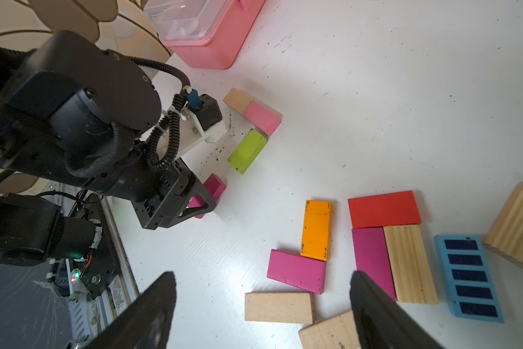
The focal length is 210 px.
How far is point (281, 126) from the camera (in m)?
0.316
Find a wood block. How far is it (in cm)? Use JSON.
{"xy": [411, 274], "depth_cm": 18.6}
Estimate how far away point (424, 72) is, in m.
0.257
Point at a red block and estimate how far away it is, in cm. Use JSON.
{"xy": [390, 209], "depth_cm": 20.8}
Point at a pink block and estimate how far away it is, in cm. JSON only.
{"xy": [296, 270], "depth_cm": 22.7}
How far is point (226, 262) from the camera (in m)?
0.276
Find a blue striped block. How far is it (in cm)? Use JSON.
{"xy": [470, 288], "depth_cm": 16.8}
